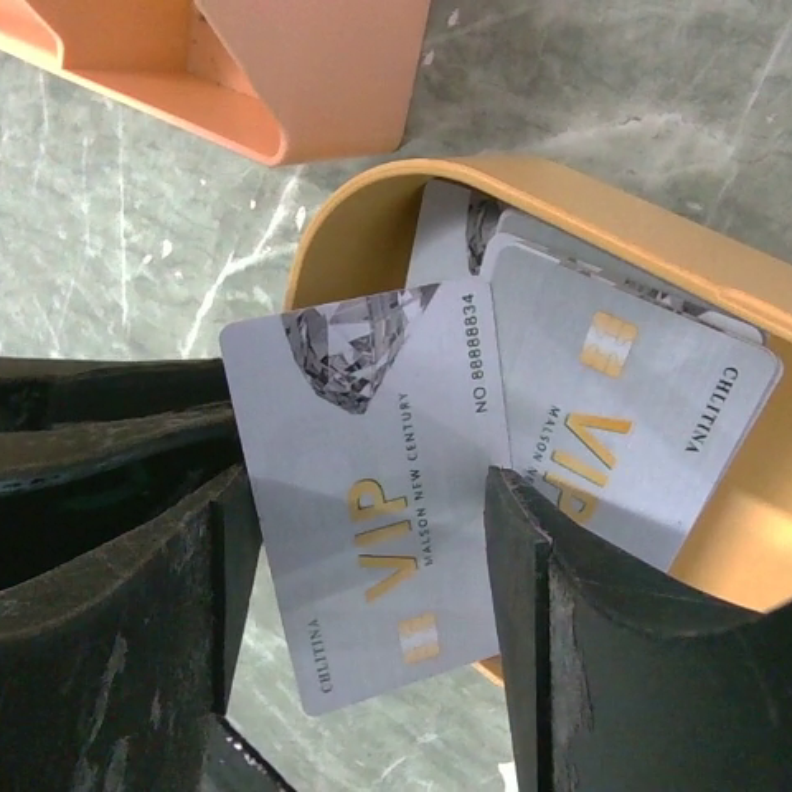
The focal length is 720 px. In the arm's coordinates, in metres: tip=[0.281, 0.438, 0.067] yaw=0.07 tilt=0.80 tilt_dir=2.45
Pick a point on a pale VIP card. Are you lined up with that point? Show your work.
Pale VIP card: at (360, 375)
Going straight down, the gripper lands at: (373, 482)
Offset right in the picture ≈ 0.001 m
Offset up in the picture ≈ 0.025 m
Picture right, in the arm's axes = (cos(yaw), sin(yaw)) = (cos(0.07), sin(0.07)) = (0.998, 0.070)
Picture up, in the arm's axes = (-sin(yaw), cos(yaw)) = (-0.070, 0.998)
Move = offset right × picture right + offset up × picture up = 0.001 × (0.998, 0.070) + 0.025 × (-0.070, 0.998) = (-0.001, 0.025) m
Goal = tip + move = (0.281, 0.438) + (-0.001, 0.025) = (0.280, 0.463) m
Distance to move = √((-0.001)² + 0.025²) = 0.025 m
Lined up (within 0.02 m)? 0.025 ≥ 0.02, so no
